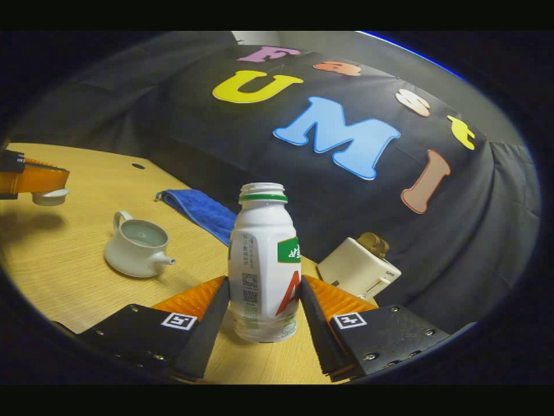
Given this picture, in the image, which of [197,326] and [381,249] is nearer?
[197,326]

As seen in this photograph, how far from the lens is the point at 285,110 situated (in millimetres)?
613

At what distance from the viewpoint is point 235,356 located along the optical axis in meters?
0.127

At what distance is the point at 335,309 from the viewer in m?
0.089

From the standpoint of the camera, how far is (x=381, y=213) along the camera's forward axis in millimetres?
571

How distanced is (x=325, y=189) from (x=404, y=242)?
0.363 m

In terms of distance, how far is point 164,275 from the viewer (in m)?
0.187

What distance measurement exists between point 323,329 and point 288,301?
0.177 ft

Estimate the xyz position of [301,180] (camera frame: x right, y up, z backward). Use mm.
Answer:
(82, 103, -619)

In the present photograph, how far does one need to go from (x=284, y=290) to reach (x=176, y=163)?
0.773m

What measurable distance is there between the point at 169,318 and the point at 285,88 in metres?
0.800

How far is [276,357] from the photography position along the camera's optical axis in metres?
0.147

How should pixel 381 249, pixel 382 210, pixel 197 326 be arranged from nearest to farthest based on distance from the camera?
1. pixel 197 326
2. pixel 381 249
3. pixel 382 210

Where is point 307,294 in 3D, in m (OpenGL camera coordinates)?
(0.022, -0.064, -0.113)

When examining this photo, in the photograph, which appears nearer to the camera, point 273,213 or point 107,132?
point 273,213

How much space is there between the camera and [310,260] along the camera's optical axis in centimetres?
62.1

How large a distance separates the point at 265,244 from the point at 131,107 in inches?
37.80

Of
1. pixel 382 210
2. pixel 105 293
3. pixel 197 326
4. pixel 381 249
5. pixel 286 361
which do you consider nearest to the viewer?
pixel 197 326

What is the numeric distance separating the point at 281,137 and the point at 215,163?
0.269 meters

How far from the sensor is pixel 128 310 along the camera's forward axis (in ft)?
0.191

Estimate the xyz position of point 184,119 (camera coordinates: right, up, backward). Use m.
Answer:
(-0.375, 0.448, -0.674)

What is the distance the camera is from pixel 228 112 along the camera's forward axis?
25.76 inches
